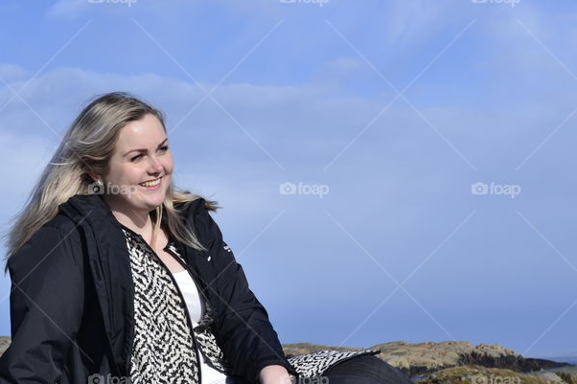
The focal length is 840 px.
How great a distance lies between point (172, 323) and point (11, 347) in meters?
0.75

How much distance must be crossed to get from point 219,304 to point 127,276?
505mm

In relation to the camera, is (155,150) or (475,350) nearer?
(155,150)

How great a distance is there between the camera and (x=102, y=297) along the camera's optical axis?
3.75m

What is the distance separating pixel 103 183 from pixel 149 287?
2.00 feet

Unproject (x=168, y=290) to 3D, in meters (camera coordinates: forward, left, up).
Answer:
(3.99, 0.57, -0.47)

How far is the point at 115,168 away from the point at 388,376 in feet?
5.40

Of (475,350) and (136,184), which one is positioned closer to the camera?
(136,184)

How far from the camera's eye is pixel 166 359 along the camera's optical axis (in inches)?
151

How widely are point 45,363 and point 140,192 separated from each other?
946mm

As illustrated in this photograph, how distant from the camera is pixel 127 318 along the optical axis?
12.5ft

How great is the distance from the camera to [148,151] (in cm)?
414

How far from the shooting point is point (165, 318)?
154 inches

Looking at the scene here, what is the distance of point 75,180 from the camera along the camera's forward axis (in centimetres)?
415

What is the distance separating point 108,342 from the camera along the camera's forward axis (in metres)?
3.76

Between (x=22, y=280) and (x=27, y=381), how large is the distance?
1.49 feet

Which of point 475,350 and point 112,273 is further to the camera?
point 475,350

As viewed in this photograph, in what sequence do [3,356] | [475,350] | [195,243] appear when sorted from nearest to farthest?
[3,356] < [195,243] < [475,350]

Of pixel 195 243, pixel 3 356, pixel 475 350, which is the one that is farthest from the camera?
pixel 475 350

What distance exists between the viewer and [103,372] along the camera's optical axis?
3.76m

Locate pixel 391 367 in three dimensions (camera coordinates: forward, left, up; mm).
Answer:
(3936, -482, -821)

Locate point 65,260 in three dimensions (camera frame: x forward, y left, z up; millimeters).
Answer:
(3764, 995, -309)

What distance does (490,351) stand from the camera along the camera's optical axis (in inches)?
935
